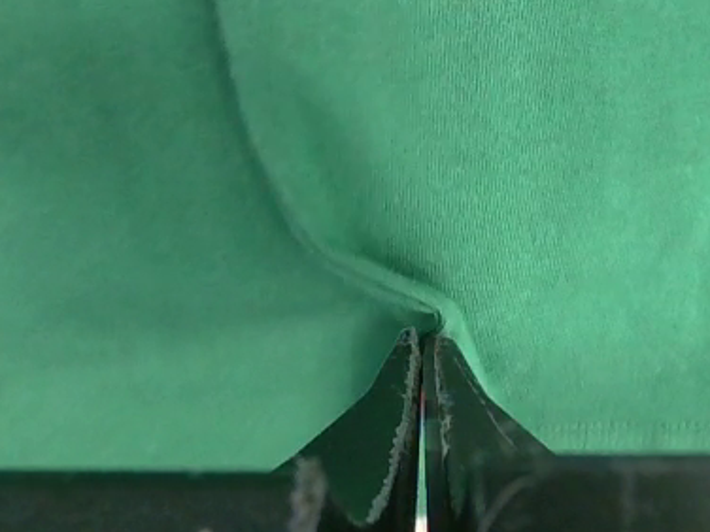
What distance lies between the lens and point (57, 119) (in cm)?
13.9

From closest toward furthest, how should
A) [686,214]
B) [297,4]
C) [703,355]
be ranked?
1. [297,4]
2. [686,214]
3. [703,355]

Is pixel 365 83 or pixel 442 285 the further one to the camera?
pixel 442 285

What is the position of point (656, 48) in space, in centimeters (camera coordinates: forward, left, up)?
(12.7, -5.4, 3.9)

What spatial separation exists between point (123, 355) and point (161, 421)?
22 mm

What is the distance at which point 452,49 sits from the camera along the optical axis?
0.127m

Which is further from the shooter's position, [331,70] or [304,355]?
[304,355]

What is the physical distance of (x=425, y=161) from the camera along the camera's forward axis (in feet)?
0.456

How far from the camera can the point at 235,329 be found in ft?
0.558

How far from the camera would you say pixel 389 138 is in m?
0.137

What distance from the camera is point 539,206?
0.475ft

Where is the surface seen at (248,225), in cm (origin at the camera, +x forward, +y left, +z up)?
(15.4, 2.1, 0.8)

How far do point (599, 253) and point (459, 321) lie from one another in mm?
34

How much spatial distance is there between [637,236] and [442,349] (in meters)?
0.051

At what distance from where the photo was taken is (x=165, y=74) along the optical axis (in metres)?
0.135

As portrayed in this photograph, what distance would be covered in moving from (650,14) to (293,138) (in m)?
0.068

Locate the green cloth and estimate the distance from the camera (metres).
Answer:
(593,83), 0.131 metres

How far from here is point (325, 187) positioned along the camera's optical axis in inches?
5.77
